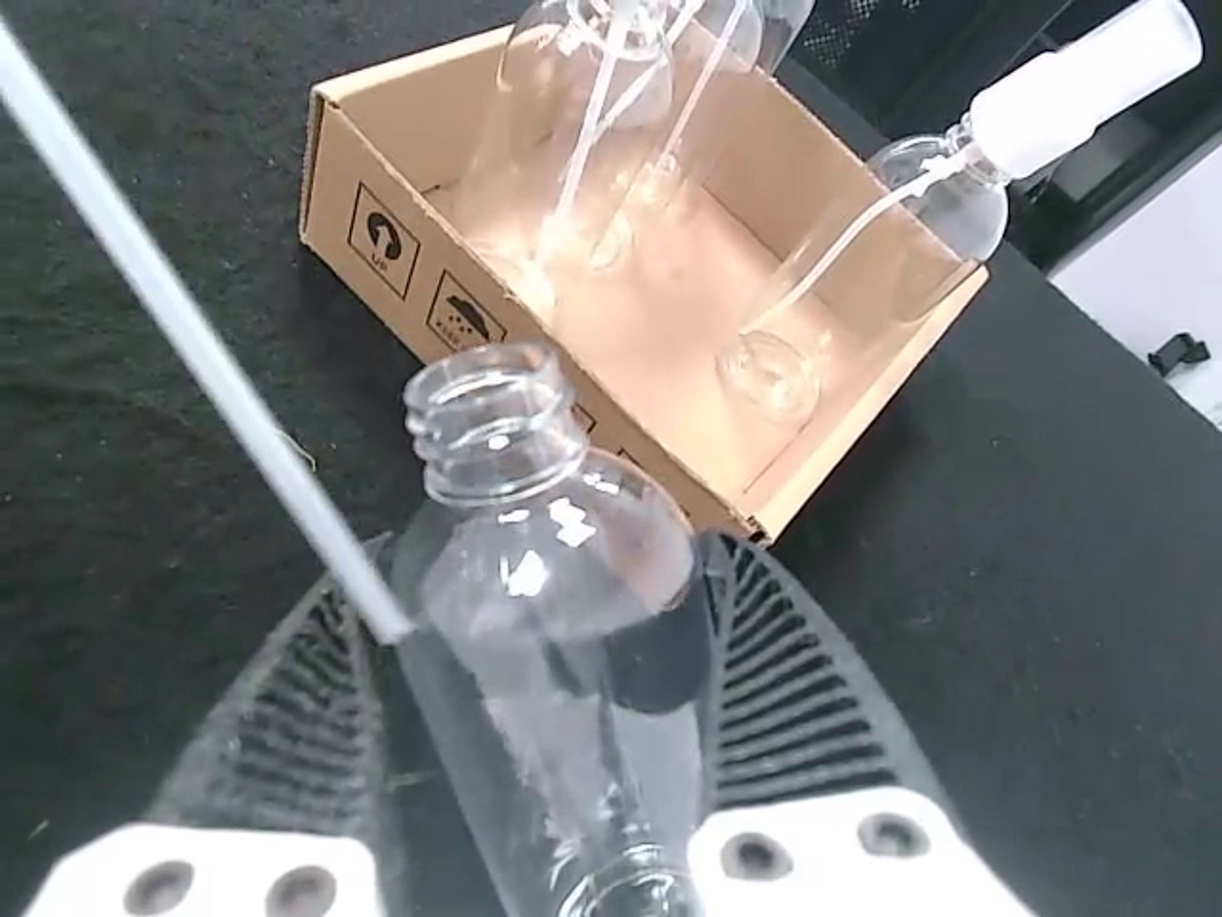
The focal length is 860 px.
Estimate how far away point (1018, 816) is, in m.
0.24
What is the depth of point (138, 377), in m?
0.21
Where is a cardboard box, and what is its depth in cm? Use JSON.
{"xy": [392, 125], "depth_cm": 23.5}
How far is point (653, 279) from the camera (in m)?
0.29
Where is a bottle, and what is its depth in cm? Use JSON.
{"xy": [1051, 106], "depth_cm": 19.4}
